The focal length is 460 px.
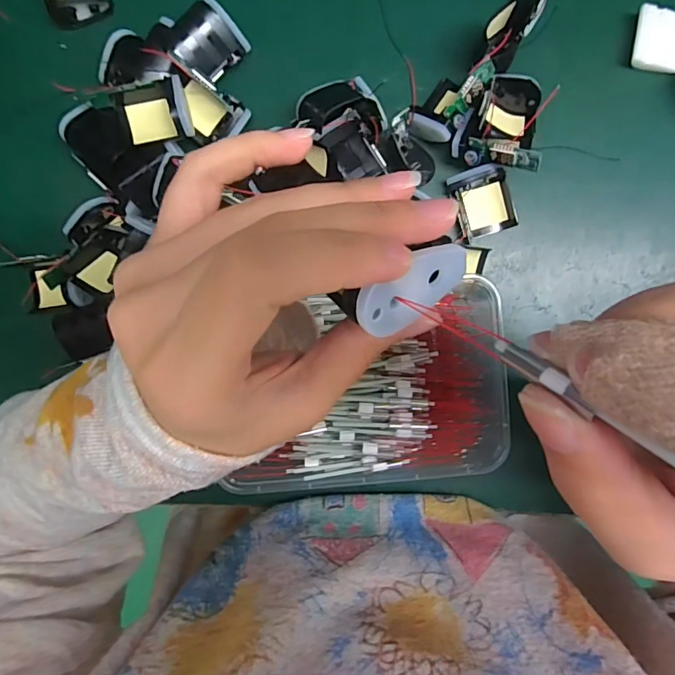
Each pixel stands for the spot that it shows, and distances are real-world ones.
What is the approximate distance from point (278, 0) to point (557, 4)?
0.581 ft

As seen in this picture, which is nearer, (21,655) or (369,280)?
(369,280)

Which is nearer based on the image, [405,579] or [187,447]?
[187,447]

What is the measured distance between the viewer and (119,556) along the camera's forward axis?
28.5 cm

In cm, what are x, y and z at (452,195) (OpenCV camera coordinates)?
(7.5, -9.2, 29.0)

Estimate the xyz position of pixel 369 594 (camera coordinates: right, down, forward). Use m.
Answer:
(0.019, 0.133, 0.247)

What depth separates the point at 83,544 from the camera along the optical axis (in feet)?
0.87

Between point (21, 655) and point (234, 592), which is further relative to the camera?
point (234, 592)

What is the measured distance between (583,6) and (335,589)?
14.72 inches

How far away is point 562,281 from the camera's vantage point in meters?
0.30

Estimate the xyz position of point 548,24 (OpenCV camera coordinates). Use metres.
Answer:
(0.136, -0.201, 0.280)

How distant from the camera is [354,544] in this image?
27.8cm

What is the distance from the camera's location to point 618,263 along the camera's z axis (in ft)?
0.97

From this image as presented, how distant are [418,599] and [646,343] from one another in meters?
0.21

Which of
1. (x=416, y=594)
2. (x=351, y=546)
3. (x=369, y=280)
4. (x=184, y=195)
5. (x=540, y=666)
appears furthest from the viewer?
(x=351, y=546)

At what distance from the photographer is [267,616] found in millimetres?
228

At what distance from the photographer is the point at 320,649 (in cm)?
22.0

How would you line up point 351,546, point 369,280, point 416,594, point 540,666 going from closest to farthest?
point 369,280
point 540,666
point 416,594
point 351,546

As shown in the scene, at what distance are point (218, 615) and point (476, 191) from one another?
28.4 cm

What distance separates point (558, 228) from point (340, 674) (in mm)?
278

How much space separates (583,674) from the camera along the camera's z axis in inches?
7.89

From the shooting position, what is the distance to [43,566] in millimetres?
248

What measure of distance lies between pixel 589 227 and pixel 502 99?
102 millimetres
